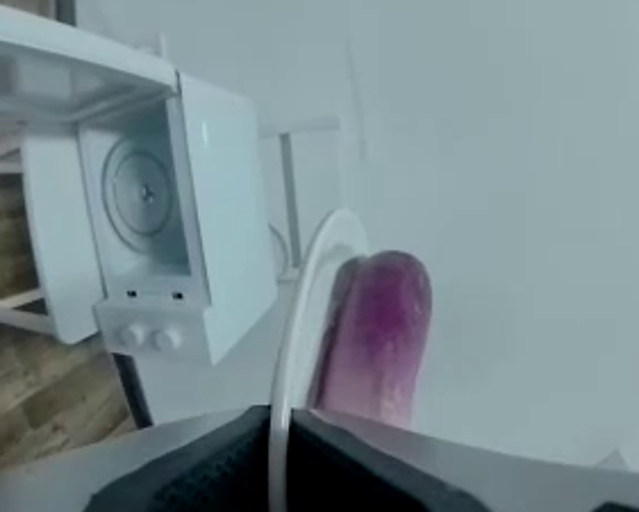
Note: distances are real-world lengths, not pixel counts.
What is the Euclidean distance between the spot at (x=183, y=290) and the spot at (x=53, y=190)? -> 28 centimeters
The spot at (x=353, y=10) to the open microwave located at (x=137, y=210), how far? -> 63 centimeters
If you measured from the camera, would the spot at (x=53, y=190) or the open microwave located at (x=137, y=210) be closer? -> the spot at (x=53, y=190)
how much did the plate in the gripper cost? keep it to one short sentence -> i can't tell the plate's price from a photo.
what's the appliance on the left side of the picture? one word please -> microwave
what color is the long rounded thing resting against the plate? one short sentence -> it's purple, fading to a paler pink toward the bottom.
